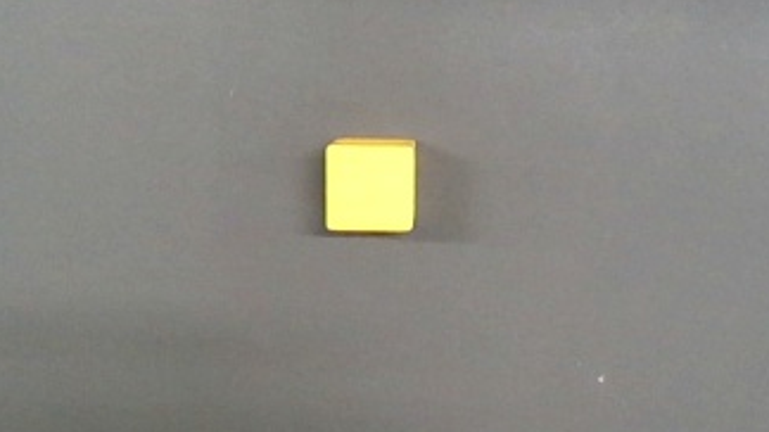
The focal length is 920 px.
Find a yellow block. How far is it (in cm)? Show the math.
Position in the image: (369, 172)
Endpoints: (370, 138), (370, 231)
Size in the image = 231 - 138 = 93 px
Real size ≈ 5.3 cm
Distance from the camera = focal length · real size / size in the image = 920 · 5.3 / 93 = 52.4 cm
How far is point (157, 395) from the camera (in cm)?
61.0
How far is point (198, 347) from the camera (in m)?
0.603
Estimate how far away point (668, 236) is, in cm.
57.9
